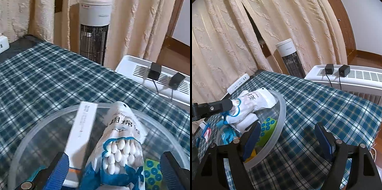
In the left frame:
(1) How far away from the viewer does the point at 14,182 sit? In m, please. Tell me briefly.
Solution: The range from the camera to the point at 14,182 is 0.139 metres.
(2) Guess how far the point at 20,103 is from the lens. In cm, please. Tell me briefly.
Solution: The distance from the camera to the point at 20,103 is 26.9 centimetres.
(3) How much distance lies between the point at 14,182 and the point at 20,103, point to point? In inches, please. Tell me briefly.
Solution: Going straight from the point at 14,182 to the point at 20,103 covers 6.4 inches.
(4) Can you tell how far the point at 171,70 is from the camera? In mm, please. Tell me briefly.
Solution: From the lens, the point at 171,70 is about 595 millimetres away.
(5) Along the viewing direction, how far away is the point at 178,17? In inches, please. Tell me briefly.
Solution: Looking through the camera, the point at 178,17 is about 74.9 inches away.
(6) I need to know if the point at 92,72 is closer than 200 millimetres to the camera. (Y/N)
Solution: N
